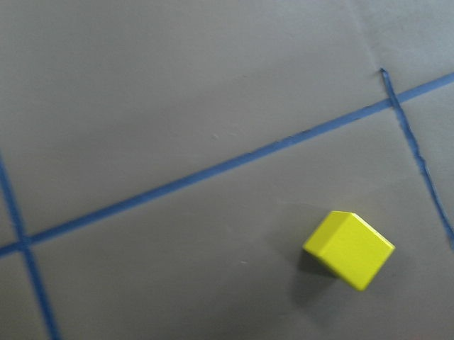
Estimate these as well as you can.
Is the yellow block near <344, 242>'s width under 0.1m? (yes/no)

Yes

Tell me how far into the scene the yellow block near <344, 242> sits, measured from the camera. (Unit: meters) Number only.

0.29

